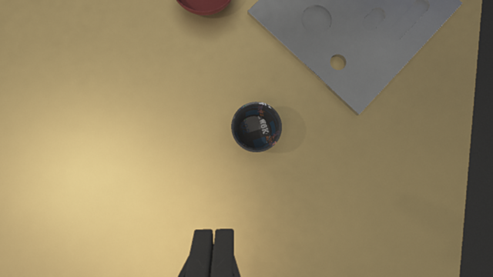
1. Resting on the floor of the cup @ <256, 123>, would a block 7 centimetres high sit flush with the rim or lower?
no
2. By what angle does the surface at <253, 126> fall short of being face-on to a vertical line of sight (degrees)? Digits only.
0
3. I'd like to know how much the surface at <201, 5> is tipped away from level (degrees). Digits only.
0
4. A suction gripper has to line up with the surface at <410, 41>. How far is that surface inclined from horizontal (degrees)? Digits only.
0
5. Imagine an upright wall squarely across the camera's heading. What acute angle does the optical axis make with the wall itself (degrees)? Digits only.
6
